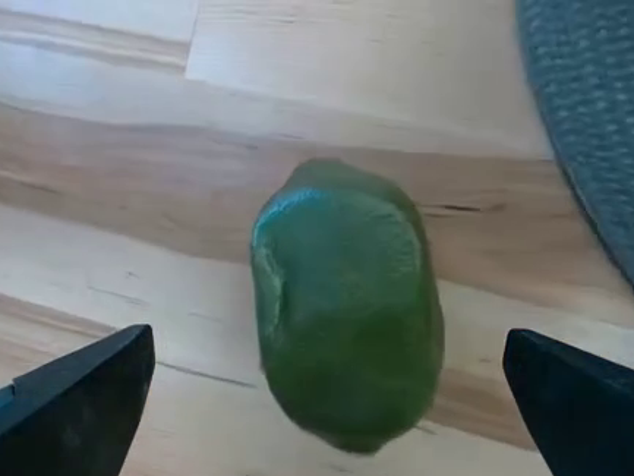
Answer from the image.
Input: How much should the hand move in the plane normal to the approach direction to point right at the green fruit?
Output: Right by 2 millimetres / up by 7 millimetres.
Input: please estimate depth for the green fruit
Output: ~111 millimetres.
